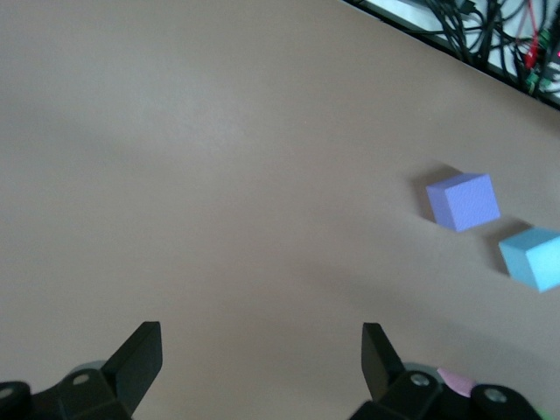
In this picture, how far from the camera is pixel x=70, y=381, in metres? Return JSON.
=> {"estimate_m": 0.103}
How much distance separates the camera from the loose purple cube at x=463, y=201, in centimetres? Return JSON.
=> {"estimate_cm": 44.0}
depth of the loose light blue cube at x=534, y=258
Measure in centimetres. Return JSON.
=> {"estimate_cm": 45.1}
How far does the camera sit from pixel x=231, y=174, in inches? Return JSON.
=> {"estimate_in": 19.6}
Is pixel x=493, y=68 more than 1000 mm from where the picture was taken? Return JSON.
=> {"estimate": false}
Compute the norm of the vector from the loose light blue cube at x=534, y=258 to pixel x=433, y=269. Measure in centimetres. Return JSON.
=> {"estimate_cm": 12.8}
